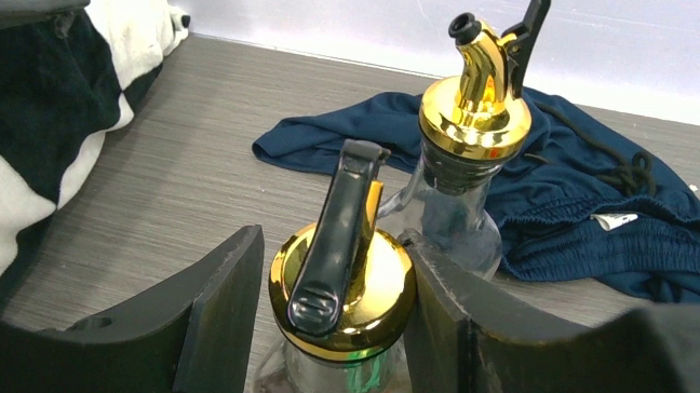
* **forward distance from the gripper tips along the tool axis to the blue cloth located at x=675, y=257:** 4in
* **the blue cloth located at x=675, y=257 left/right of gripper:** Right
